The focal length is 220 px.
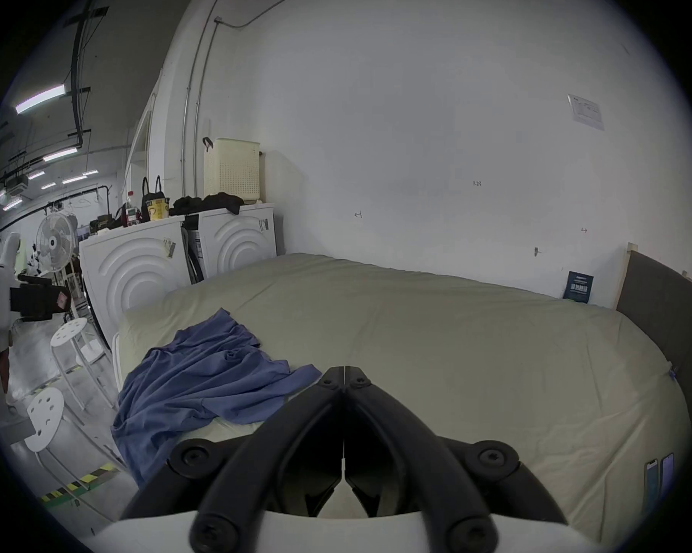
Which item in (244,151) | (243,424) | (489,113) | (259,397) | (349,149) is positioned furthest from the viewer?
(244,151)

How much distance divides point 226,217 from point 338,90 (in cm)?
104.5

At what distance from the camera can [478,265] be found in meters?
0.961

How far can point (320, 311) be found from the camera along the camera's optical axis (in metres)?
0.668

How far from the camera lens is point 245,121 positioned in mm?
1484

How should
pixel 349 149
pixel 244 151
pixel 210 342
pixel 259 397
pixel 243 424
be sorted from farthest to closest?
1. pixel 244 151
2. pixel 349 149
3. pixel 210 342
4. pixel 259 397
5. pixel 243 424

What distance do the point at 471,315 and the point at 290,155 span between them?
4.811 feet

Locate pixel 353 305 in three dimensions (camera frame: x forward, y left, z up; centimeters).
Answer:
(70.0, -2.5, -9.6)

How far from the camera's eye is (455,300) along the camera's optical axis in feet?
2.337

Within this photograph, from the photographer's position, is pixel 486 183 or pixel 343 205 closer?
pixel 486 183

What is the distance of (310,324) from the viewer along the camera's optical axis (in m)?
0.592

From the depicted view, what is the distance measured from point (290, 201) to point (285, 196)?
62mm

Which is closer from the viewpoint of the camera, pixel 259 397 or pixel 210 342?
pixel 259 397

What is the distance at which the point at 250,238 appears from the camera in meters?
1.274

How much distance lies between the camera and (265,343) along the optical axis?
506 mm

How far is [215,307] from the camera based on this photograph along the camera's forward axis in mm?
670

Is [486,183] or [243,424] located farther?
[486,183]

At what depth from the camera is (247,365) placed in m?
0.406

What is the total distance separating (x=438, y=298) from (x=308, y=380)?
0.551 meters

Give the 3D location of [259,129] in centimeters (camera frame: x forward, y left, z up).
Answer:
(143.3, 70.9, 121.4)

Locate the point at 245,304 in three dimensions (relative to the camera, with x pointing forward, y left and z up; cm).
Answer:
(70.1, 35.3, -9.8)

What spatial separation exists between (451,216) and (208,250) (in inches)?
50.66

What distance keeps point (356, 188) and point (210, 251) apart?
2.969ft
